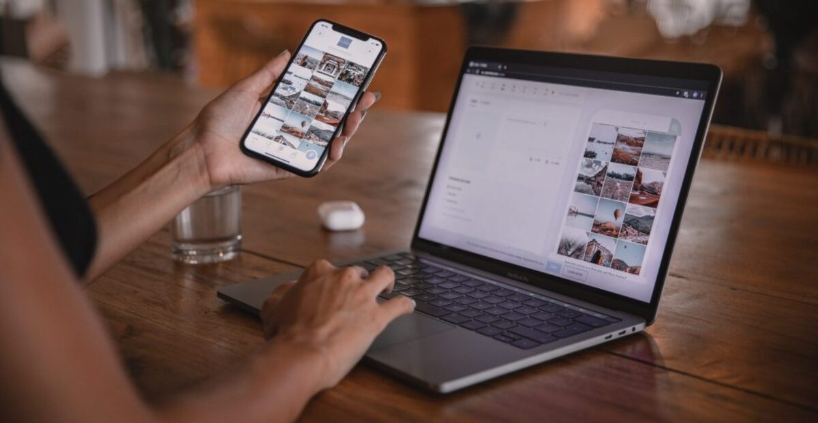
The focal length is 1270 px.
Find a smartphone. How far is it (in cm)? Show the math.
Pixel: (314, 98)
Edges: (270, 161), (358, 31)
Span in pixels = sqrt((358 - 270)^2 + (161 - 31)^2) = 157 px
Physical span: about 14.1 cm
Distance from the camera = focal length * physical span / span in pixels = 1270 * 14.1 / 157 = 114.1 cm
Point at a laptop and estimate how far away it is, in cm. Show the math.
Pixel: (537, 214)
Edges: (386, 370), (684, 64)
Span in pixels = sqrt((684 - 386)^2 + (370 - 64)^2) = 427 px
Physical span: about 35.7 cm
Distance from the camera = focal length * physical span / span in pixels = 1270 * 35.7 / 427 = 106.2 cm
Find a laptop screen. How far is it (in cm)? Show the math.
Pixel: (565, 171)
Edges: (435, 176), (695, 157)
Span in pixels = sqrt((695 - 435)^2 + (176 - 157)^2) = 261 px
Physical span: about 22.2 cm
Distance from the camera = focal length * physical span / span in pixels = 1270 * 22.2 / 261 = 108.0 cm
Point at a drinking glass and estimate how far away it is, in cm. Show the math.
Pixel: (208, 229)
Edges: (178, 261), (240, 189)
Span in pixels = sqrt((240 - 178)^2 + (261 - 189)^2) = 95 px
Physical span: about 8.8 cm
Distance from the camera = focal length * physical span / span in pixels = 1270 * 8.8 / 95 = 117.6 cm
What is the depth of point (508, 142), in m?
1.124
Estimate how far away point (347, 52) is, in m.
1.143
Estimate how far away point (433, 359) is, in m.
0.918
